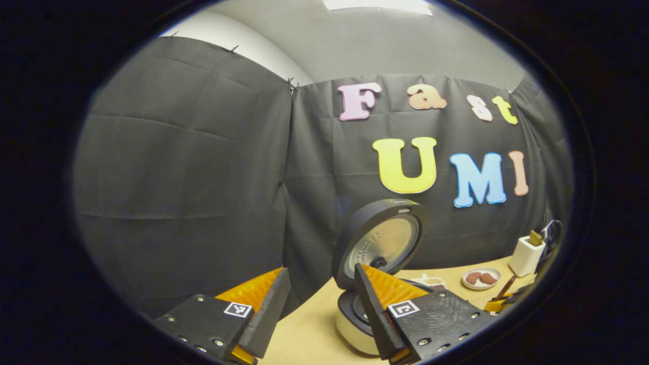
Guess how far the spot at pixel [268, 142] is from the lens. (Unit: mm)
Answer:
929 mm
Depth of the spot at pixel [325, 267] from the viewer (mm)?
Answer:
877 mm
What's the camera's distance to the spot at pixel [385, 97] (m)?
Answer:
0.899 m
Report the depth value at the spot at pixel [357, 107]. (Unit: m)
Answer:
0.951 m
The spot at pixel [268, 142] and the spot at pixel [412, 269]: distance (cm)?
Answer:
115.8 cm
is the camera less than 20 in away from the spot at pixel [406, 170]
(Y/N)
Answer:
N
